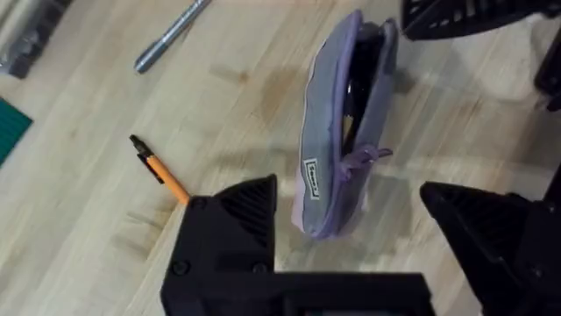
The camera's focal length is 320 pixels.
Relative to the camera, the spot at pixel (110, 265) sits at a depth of 36.1 centimetres.
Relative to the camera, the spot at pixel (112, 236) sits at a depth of 36.3 centimetres.
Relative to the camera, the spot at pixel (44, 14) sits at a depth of 35.9 centimetres.
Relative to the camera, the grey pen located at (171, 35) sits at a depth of 37.1 centimetres.
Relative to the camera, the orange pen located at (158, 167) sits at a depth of 36.0 centimetres.
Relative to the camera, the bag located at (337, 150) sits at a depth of 26.6 centimetres.
